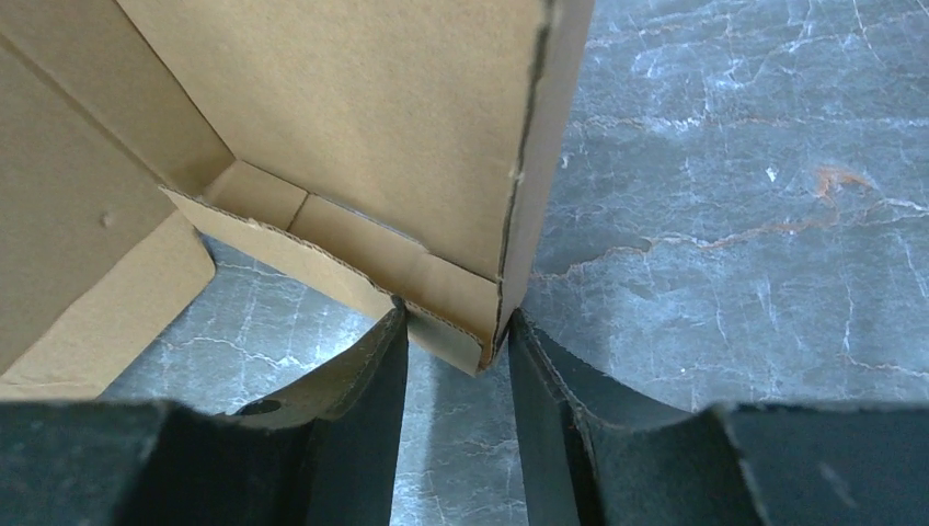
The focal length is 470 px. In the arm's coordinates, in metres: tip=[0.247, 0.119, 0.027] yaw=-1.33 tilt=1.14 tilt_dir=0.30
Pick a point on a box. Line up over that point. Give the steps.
Box: pixel (340, 126)
Going straight down, the gripper lands at: (457, 317)
Error right in the image ~ -0.024 m
Error up in the image ~ 0.044 m
Image right, in the arm's axes = (cos(yaw), sin(yaw)) = (cos(-1.33), sin(-1.33)) = (0.238, -0.971)
Image up, in the arm's axes = (-sin(yaw), cos(yaw)) = (0.971, 0.238)
Move = error right * image right + error up * image up = -0.024 * (0.238, -0.971) + 0.044 * (0.971, 0.238) = (0.037, 0.034) m
New position = tip + move = (0.247, 0.119) + (0.037, 0.034) = (0.284, 0.153) m
Distance to move = sqrt(0.037**2 + 0.034**2) = 0.050 m
Lined up before moving (within 0.02 m)? 0.050 >= 0.02, so no
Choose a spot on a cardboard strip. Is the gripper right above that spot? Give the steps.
Cardboard strip: pixel (117, 317)
Going straight down, the gripper lands at: (457, 317)
Error right in the image ~ -0.118 m
Error up in the image ~ 0.002 m
Image right, in the arm's axes = (cos(yaw), sin(yaw)) = (cos(-1.33), sin(-1.33)) = (0.238, -0.971)
Image up, in the arm's axes = (-sin(yaw), cos(yaw)) = (0.971, 0.238)
Move = error right * image right + error up * image up = -0.118 * (0.238, -0.971) + 0.002 * (0.971, 0.238) = (-0.026, 0.115) m
New position = tip + move = (0.247, 0.119) + (-0.026, 0.115) = (0.221, 0.234) m
Distance to move = sqrt((-0.026)**2 + 0.115**2) = 0.118 m
Lined up (within 0.02 m)? 0.118 >= 0.02, so no
